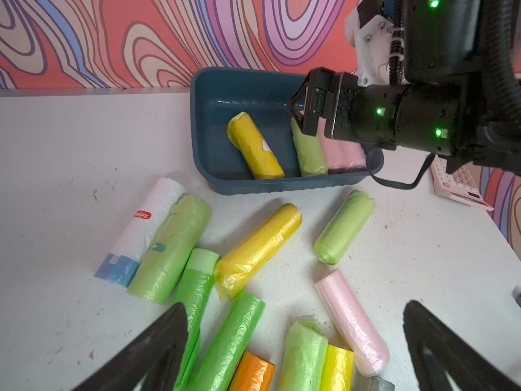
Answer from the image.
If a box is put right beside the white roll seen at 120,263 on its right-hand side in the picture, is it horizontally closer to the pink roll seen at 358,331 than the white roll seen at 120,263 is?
yes

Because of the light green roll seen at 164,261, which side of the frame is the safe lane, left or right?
right

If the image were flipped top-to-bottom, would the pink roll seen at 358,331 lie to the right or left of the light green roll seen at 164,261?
right

